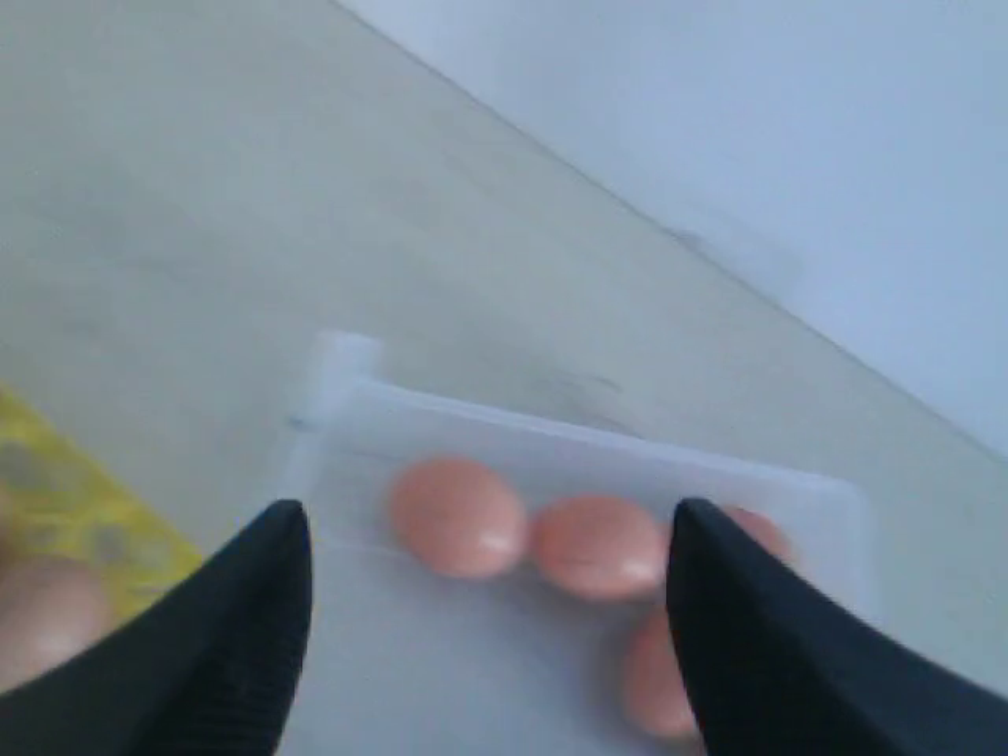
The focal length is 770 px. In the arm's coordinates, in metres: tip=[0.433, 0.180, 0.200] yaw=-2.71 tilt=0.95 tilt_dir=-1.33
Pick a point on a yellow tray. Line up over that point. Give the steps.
Yellow tray: pixel (68, 511)
Spot straight below the gripper: (342, 721)
Offset right in the picture ≈ -0.109 m
Offset up in the picture ≈ 0.065 m
Picture right, in the arm's axes = (cos(yaw), sin(yaw)) = (cos(-2.71), sin(-2.71)) = (-0.908, -0.418)
Picture up, in the arm's axes = (-sin(yaw), cos(yaw)) = (0.418, -0.908)
Move = offset right · picture right + offset up · picture up = -0.109 · (-0.908, -0.418) + 0.065 · (0.418, -0.908) = (0.126, -0.013) m
Target = tip + move = (0.433, 0.180) + (0.126, -0.013) = (0.559, 0.167) m
Length of the move = √(0.126² + (-0.013)²) = 0.127 m
Lined up to begin with (within 0.02 m)? 0.127 ≥ 0.02, so no
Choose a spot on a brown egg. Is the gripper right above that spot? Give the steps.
Brown egg: pixel (460, 518)
Spot straight below the gripper: (342, 721)
Offset right in the picture ≈ 0.035 m
Offset up in the picture ≈ 0.070 m
Picture right, in the arm's axes = (cos(yaw), sin(yaw)) = (cos(-2.71), sin(-2.71)) = (-0.908, -0.418)
Picture up, in the arm's axes = (-sin(yaw), cos(yaw)) = (0.418, -0.908)
Move = offset right · picture right + offset up · picture up = 0.035 · (-0.908, -0.418) + 0.070 · (0.418, -0.908) = (-0.003, -0.078) m
Target = tip + move = (0.433, 0.180) + (-0.003, -0.078) = (0.430, 0.102) m
Length of the move = √((-0.003)² + (-0.078)²) = 0.078 m
Lined up (within 0.02 m)? 0.078 ≥ 0.02, so no
